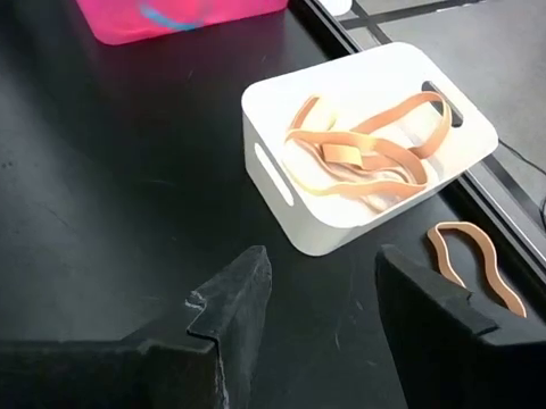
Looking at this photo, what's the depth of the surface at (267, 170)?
29.1 centimetres

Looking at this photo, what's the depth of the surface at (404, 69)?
35.3 centimetres

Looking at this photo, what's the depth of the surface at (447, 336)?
6.5 centimetres

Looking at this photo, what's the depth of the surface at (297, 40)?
45.2 centimetres

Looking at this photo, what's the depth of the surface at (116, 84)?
37.8 centimetres

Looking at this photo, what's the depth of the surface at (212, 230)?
31.8 centimetres

